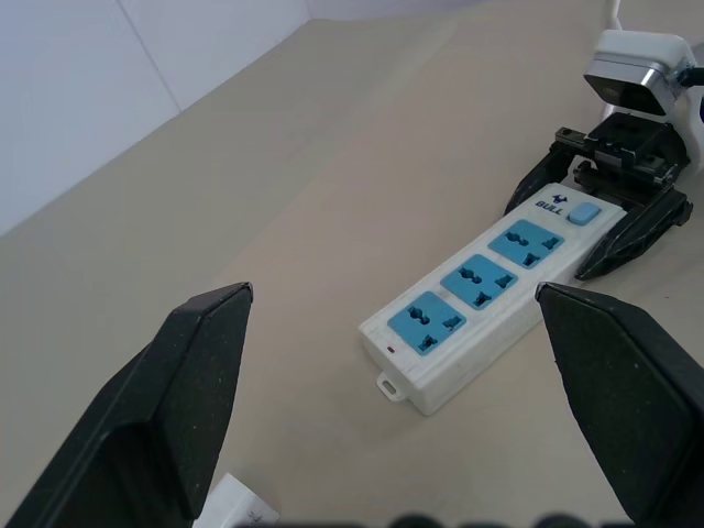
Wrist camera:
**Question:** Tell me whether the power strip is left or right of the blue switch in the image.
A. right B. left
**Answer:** B

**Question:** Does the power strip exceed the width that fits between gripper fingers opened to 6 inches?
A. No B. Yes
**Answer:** A

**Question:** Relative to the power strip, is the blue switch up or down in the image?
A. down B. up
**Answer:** B

